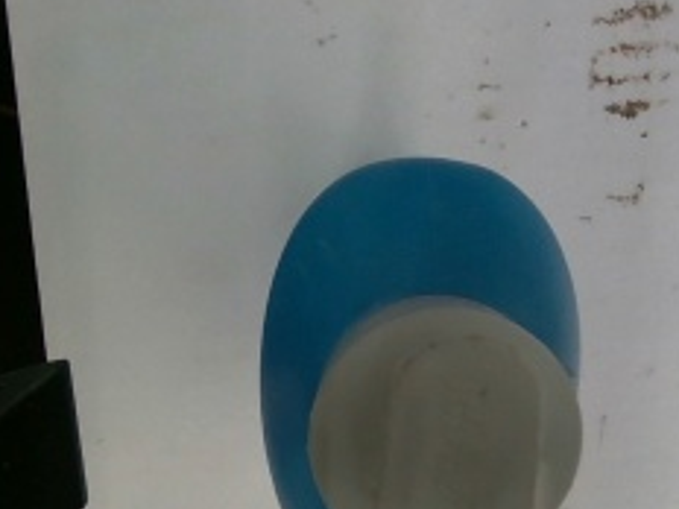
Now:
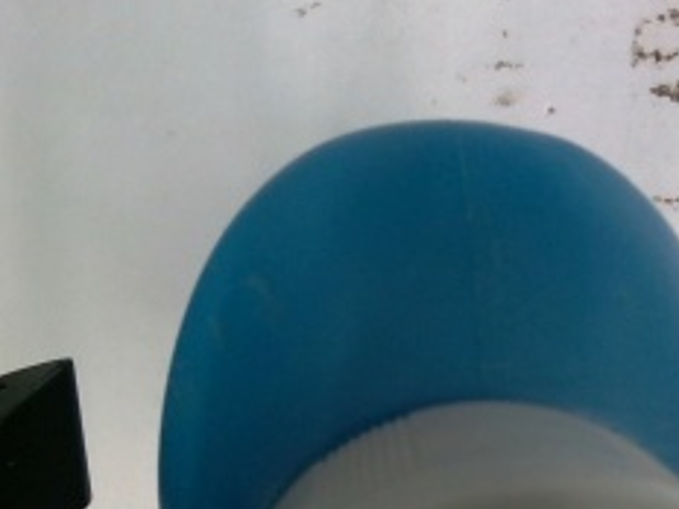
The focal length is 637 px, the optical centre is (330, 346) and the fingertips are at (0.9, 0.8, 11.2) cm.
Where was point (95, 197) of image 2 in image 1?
[148, 193]
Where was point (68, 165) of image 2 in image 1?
[127, 166]
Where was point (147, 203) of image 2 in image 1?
[192, 199]
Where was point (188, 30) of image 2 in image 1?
[227, 56]
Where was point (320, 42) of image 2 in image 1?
[336, 67]
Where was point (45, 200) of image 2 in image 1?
[107, 196]
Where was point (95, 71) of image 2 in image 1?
[149, 87]
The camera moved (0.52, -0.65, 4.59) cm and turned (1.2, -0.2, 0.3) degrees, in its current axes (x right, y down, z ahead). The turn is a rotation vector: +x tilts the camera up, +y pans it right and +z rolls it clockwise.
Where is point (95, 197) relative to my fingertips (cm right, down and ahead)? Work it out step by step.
In image 1: (148, 193)
Lens distortion: small
With the camera's turn undone = (148, 193) rotated by (-1.2, 0.2, -0.3) degrees = (151, 208)
Disparity in x = 151 − 95 = 56 px
Pixels from centre = 151 − 330 = -179 px
Depth = (focal length × move right − pixels from centre × move ahead) ÷ disparity = (637 × 0.52 − (-179) × 4.59) ÷ 56 = (331.24 − (-821.61)) ÷ 56 = 1152.85 ÷ 56 = 20.6 cm
Right of the camera = (x − centre x) × depth ÷ focal length = (95 − 330) × 20.6 ÷ 637 = -7.6 cm
Down from the camera = (y − centre y) × depth ÷ focal length = (197 − 346) × 20.6 ÷ 637 = -4.8 cm
From the fingertips = (right, down, depth) − fingertips = (-7.6, -4.8, 20.6) − (0.9, 0.8, 11.2) = (-8.5, -5.6, 9.4) cm
Between the fingers? no
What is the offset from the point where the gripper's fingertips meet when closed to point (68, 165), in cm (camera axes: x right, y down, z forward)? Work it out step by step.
In image 1: (127, 166)
Lens distortion: small
With the camera's turn undone = (127, 166) rotated by (-1.2, 0.2, -0.3) degrees = (130, 182)
Disparity in x = 130 − 68 = 62 px
Pixels from centre = 130 − 330 = -200 px
Depth = (focal length × move right − pixels from centre × move ahead) ÷ disparity = (637 × 0.52 − (-200) × 4.59) ÷ 62 = (331.24 − (-918)) ÷ 62 = 1249.24 ÷ 62 = 20.1 cm
Right of the camera = (x − centre x) × depth ÷ focal length = (68 − 330) × 20.1 ÷ 637 = -8.3 cm
Down from the camera = (y − centre y) × depth ÷ focal length = (165 − 346) × 20.1 ÷ 637 = -5.7 cm
From the fingertips = (right, down, depth) − fingertips = (-8.3, -5.7, 20.1) − (0.9, 0.8, 11.2) = (-9.2, -6.5, 8.9) cm
Between the fingers? no
